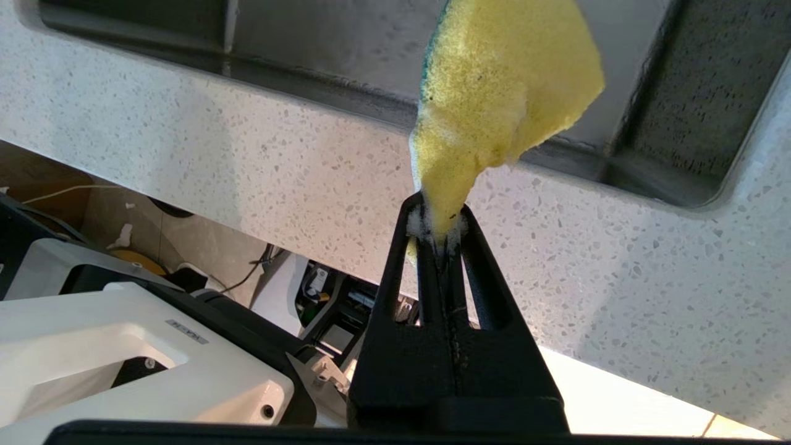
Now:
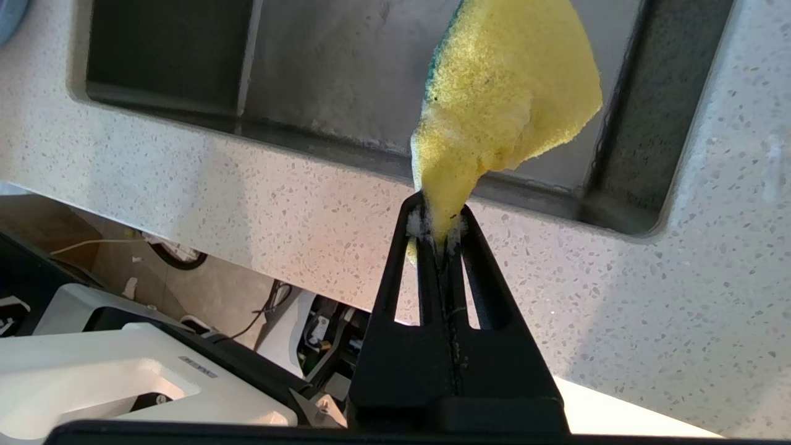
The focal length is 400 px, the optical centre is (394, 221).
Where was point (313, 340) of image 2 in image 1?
[311, 291]
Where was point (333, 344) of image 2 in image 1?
[332, 296]
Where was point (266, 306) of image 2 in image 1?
[264, 257]
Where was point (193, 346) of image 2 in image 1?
[181, 307]
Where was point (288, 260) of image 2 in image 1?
[282, 223]
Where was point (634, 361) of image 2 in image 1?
[673, 349]
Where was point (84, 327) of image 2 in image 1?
[62, 288]
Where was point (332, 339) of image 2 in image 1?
[330, 291]
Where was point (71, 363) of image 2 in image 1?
[40, 334]
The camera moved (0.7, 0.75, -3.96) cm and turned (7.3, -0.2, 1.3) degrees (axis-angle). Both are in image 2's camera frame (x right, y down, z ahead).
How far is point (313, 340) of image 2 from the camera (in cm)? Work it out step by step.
Same point in image 1: (311, 291)
Lens distortion: small
Corrected for the turn = (311, 291) rotated by (-7.3, 0.2, -1.3) degrees = (312, 347)
Parallax in y = 347 - 340 = 7 px, too small to triangulate
Depth ≈ 106.9 cm
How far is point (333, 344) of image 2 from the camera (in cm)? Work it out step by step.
Same point in image 1: (332, 296)
Lens distortion: small
Corrected for the turn = (332, 296) rotated by (-7.3, 0.2, -1.3) degrees = (334, 352)
Parallax in y = 352 - 344 = 8 px, too small to triangulate
Depth ≈ 100.4 cm
